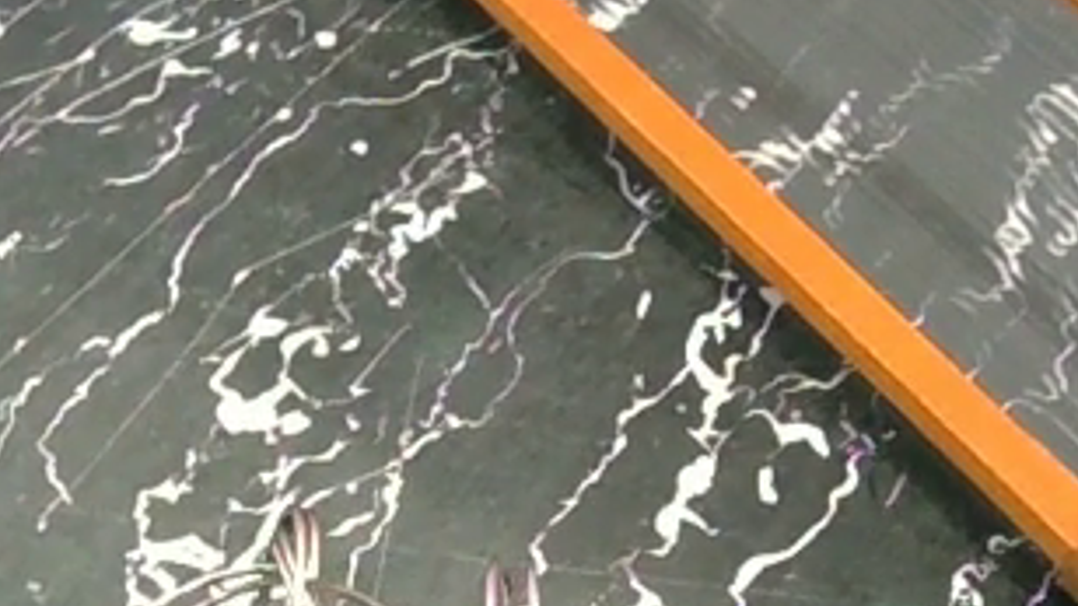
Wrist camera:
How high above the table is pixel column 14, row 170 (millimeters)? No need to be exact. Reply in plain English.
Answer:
It's 0 millimeters up.
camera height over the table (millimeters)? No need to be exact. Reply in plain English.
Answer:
The camera is at 346 millimeters.
